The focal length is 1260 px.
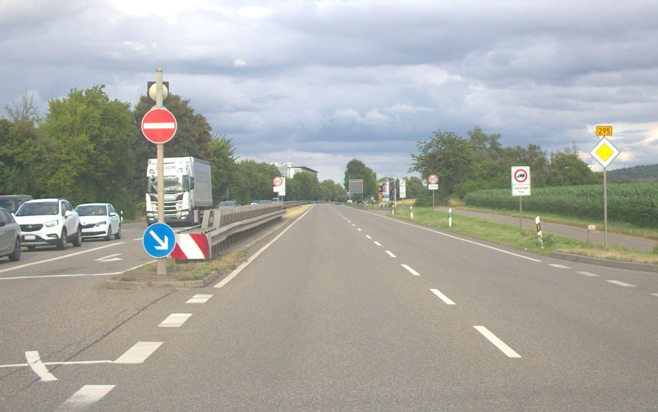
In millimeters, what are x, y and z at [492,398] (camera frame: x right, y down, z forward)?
(1276, 1487, 9844)

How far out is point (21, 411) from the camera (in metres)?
9.12

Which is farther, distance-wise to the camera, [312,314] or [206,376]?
[312,314]

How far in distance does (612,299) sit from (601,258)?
33.9 feet

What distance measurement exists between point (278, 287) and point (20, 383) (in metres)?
10.9

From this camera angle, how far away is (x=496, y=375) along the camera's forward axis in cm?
1111

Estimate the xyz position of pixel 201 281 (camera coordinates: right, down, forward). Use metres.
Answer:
(-2.07, 1.21, 20.38)

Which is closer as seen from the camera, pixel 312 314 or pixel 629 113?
pixel 312 314

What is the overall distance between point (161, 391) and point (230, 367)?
158 cm

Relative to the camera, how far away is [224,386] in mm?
10406

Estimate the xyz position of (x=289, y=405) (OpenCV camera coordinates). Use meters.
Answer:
(-0.30, 1.50, 9.57)

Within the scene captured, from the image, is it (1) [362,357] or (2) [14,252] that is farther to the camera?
(2) [14,252]

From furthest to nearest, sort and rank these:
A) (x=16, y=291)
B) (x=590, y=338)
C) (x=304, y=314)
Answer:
(x=16, y=291) → (x=304, y=314) → (x=590, y=338)

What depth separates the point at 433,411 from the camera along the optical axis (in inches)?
363

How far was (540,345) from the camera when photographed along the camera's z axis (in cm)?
1340

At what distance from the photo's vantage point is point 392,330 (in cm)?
1479

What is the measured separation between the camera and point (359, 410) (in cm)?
935

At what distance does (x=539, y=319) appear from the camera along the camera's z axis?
53.3 ft

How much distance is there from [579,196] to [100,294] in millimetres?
60051

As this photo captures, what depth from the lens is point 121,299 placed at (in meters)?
18.7

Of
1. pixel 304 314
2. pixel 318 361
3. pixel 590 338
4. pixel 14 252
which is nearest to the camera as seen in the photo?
pixel 318 361

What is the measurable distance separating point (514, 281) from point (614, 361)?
434 inches

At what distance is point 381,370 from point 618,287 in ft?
38.5
